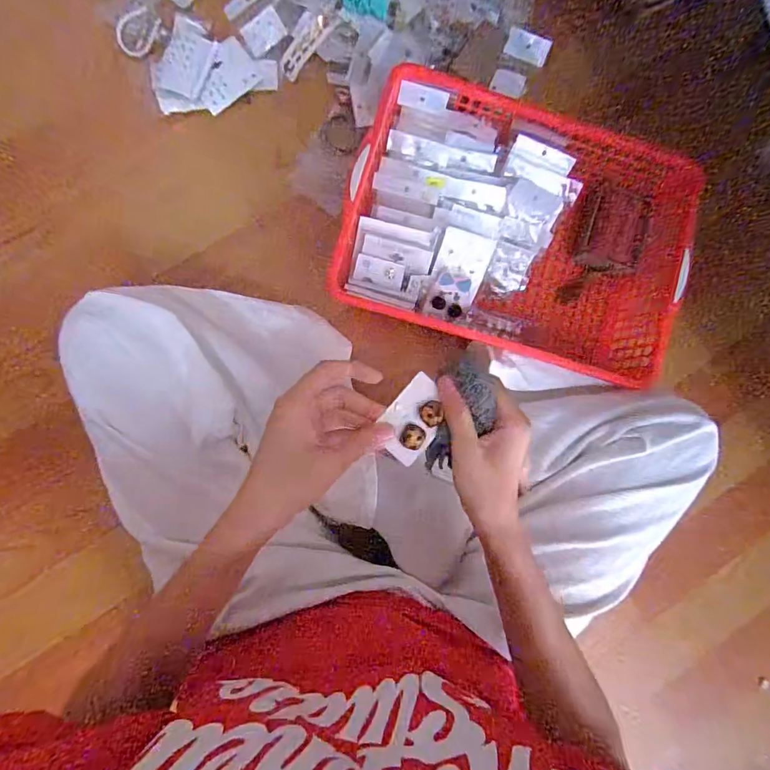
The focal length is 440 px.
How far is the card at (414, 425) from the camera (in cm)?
34.5
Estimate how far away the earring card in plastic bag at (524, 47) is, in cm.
58.9
